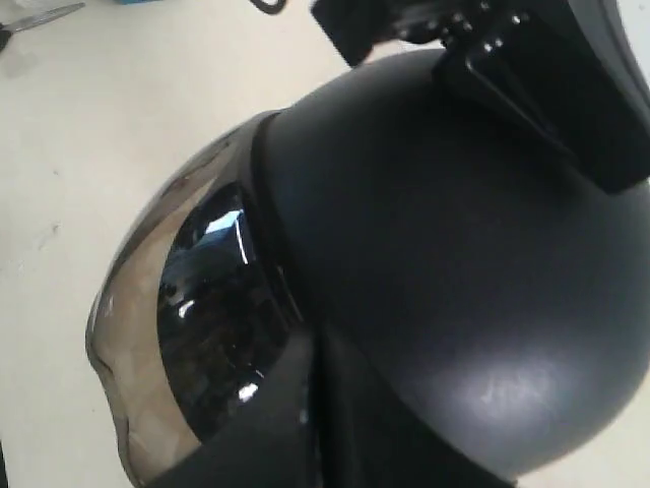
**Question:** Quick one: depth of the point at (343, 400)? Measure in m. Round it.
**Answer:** 0.08 m

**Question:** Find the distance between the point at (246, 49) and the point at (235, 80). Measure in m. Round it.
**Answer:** 0.08 m

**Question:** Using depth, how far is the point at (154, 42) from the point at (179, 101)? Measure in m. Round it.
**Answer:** 0.13 m

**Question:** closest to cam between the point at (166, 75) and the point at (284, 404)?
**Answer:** The point at (284, 404)

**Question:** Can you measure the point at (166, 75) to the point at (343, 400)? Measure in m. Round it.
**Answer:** 0.71 m

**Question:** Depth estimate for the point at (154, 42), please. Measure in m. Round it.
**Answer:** 0.74 m

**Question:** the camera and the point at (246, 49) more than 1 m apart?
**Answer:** No

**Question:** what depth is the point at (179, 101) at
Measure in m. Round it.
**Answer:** 0.69 m

